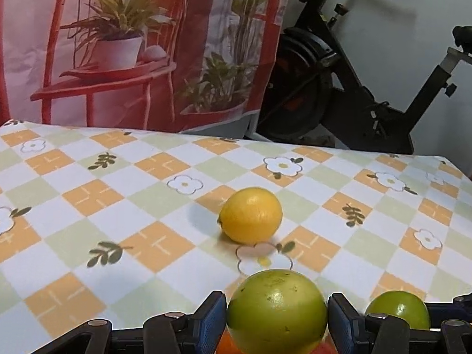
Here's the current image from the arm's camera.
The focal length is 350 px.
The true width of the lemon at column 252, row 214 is 5.5 cm.
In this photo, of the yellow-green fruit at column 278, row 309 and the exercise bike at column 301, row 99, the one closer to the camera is the yellow-green fruit.
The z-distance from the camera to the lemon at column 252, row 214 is 33.0 cm.
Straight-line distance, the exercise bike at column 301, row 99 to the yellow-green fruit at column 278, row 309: 140.2 cm.
